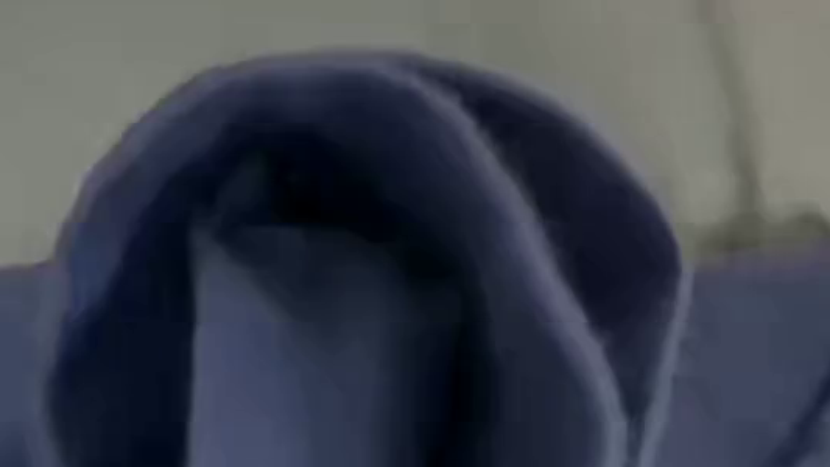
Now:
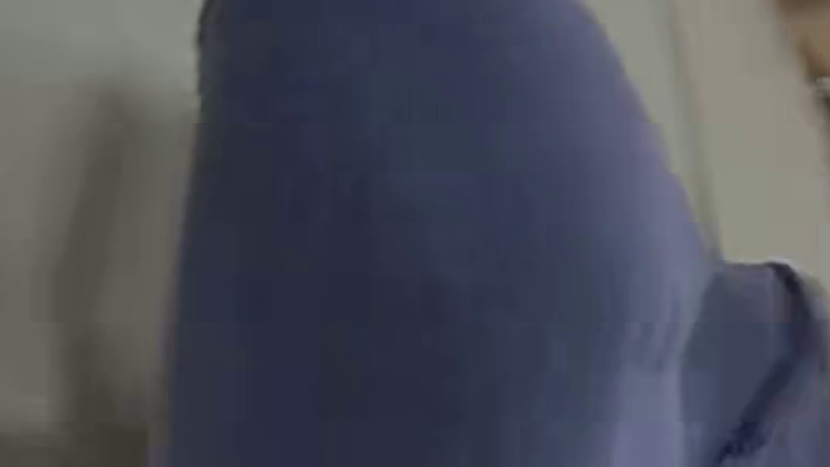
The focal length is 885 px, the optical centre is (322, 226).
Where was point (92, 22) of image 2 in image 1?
out of view
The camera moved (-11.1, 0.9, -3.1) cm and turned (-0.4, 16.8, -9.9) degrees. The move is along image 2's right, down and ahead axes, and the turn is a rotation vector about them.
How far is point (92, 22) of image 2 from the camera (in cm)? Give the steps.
In image 1: out of view, so can't triangulate
Estimated depth ≈ 17.5 cm
